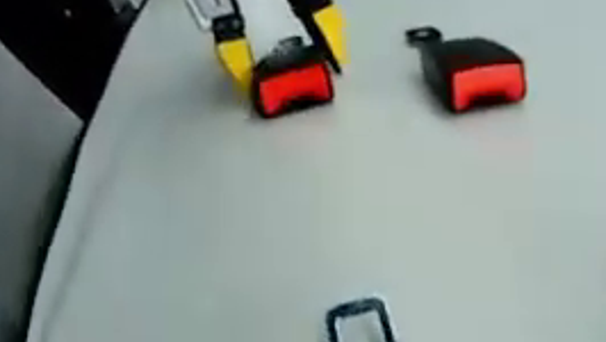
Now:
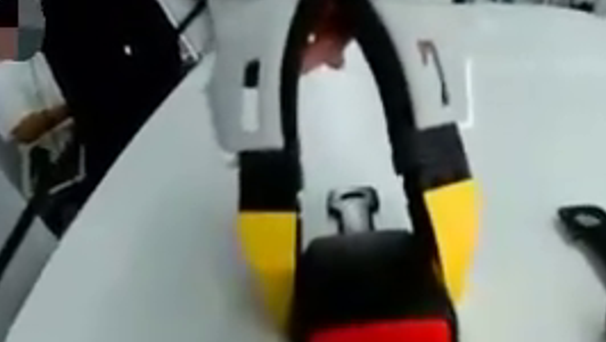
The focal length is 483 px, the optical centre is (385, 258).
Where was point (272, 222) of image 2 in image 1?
[235, 45]
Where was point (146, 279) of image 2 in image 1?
[160, 113]
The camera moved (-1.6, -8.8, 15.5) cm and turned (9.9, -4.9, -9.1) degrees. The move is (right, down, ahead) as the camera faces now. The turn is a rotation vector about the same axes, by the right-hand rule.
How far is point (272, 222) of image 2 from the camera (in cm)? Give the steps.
In image 1: (235, 45)
Lens distortion: too large to triangulate
Depth ≈ 16.4 cm
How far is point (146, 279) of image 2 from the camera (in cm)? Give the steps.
In image 1: (160, 113)
Lens distortion: too large to triangulate
Depth ≈ 21.5 cm
